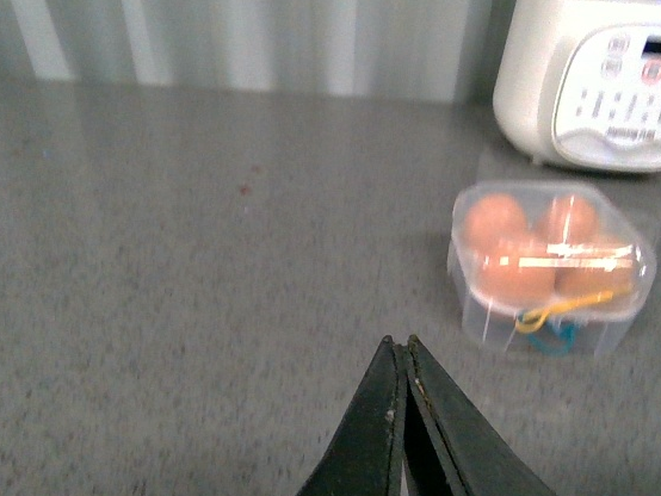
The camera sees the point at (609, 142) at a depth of 0.445 m.
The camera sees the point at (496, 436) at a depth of 0.069 m.
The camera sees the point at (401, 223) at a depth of 0.389 m.
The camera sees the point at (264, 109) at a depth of 0.660 m.
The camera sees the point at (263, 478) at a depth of 0.200 m.
